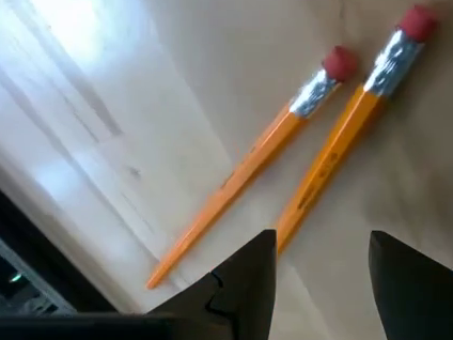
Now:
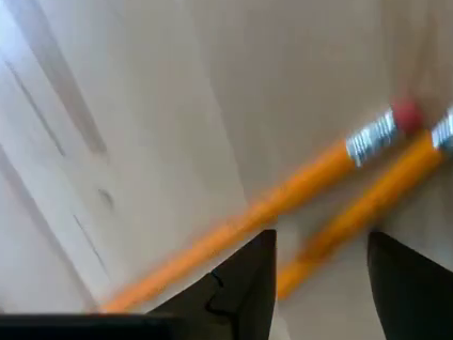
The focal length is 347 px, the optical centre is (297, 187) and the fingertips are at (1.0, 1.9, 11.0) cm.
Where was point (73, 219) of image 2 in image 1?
[121, 196]
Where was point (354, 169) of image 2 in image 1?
[306, 124]
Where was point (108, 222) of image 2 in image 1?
[143, 194]
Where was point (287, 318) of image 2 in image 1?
[298, 264]
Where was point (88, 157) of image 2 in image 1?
[113, 141]
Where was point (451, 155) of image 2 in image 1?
[388, 96]
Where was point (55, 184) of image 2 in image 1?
[101, 167]
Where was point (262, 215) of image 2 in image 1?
[245, 181]
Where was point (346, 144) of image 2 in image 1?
[293, 103]
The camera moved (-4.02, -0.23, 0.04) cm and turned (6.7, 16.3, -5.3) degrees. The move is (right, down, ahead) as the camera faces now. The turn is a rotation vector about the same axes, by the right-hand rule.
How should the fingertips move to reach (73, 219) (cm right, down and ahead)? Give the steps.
Match in image 1: (121, 196)
Lens distortion: small
With the camera's turn undone = (121, 196) rotated by (-6.7, -16.3, 5.3) degrees = (-33, 218)
Shift in x = -33 - 73 = -106 px
Pixels from centre = -33 - 297 = -330 px
Depth = (focal length · move right - pixels from centre · move ahead) / shift = (347 · (-4.02) - (-330) · 0.04) / (-106) = (-1394.94 - (-13.2)) / (-106) = -1381.74 / (-106) = 13.0 cm
Right of the camera = (x - centre x) · depth / focal length = (73 - 297) · 13.0 / 347 = -8.4 cm
Down from the camera = (y - centre y) · depth / focal length = (219 - 187) · 13.0 / 347 = 1.2 cm
Offset = (right, down, depth) - fingertips = (-8.4, 1.2, 13.0) - (1.0, 1.9, 11.0) = (-9.4, -0.7, 2.0) cm
Would the fingertips close on that exact spot? no
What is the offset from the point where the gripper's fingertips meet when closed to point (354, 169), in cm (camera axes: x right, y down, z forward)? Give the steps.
Match in image 1: (306, 124)
Lens distortion: small
With the camera's turn undone = (306, 124) rotated by (-6.7, -16.3, 5.3) degrees = (210, 161)
Shift in x = 210 - 354 = -144 px
Pixels from centre = 210 - 297 = -87 px
Depth = (focal length · move right - pixels from centre · move ahead) / shift = (347 · (-4.02) - (-87) · 0.04) / (-144) = (-1394.94 - (-3.48)) / (-144) = -1391.46 / (-144) = 9.7 cm
Right of the camera = (x - centre x) · depth / focal length = (354 - 297) · 9.7 / 347 = 1.6 cm
Down from the camera = (y - centre y) · depth / focal length = (169 - 187) · 9.7 / 347 = -0.5 cm
Offset = (right, down, depth) - fingertips = (1.6, -0.5, 9.7) - (1.0, 1.9, 11.0) = (0.6, -2.4, -1.3) cm
Would the fingertips close on that exact spot? no
